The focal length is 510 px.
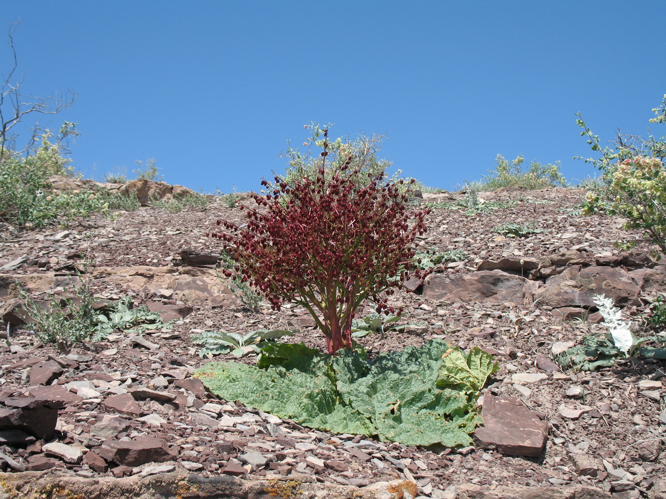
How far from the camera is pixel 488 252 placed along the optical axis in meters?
7.14

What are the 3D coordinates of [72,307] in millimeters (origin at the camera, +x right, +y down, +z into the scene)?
(-2577, 579, 5020)

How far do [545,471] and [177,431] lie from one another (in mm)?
2203

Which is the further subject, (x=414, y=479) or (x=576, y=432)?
(x=576, y=432)

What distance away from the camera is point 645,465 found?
3.13 m

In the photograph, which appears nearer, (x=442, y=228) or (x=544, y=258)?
(x=544, y=258)

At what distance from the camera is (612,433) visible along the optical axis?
3434mm

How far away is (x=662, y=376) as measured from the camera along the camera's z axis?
153 inches

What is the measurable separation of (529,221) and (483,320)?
3777 mm

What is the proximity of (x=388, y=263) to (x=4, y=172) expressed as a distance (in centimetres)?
885

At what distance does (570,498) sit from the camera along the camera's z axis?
2.73m

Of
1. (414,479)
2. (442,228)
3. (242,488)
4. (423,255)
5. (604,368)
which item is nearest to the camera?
(242,488)

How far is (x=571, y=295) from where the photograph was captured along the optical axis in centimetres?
533

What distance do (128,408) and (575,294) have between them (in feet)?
14.5

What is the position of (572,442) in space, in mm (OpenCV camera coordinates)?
(1597, 1290, 3385)

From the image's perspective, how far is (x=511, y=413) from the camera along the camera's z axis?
3459mm

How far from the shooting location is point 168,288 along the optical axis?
6602 millimetres

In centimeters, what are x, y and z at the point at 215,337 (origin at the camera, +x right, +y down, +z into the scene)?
(-109, 82, 469)

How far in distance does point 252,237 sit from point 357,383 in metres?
1.54

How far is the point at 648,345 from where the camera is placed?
4.38m

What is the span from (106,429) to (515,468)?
7.77 feet

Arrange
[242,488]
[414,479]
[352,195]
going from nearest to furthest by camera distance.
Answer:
[242,488] → [414,479] → [352,195]

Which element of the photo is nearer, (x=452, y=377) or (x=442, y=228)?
(x=452, y=377)
